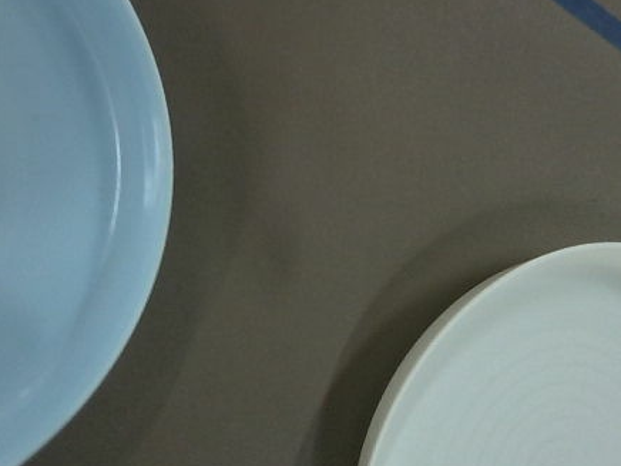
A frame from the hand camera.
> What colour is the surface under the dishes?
Grey-brown
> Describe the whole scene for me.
Two round, plate-like dishes sit on a dull grey-brown surface, each only partly in view. One is at the left edge and the other is in the lower right corner, with soft shadows beside them. A strip of blue crosses the top right corner.
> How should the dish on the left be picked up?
Grip it gently by the rim and keep it level.
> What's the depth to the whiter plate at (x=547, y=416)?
279 mm
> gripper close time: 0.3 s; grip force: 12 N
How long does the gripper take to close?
The gripper takes 0.3 s to close.
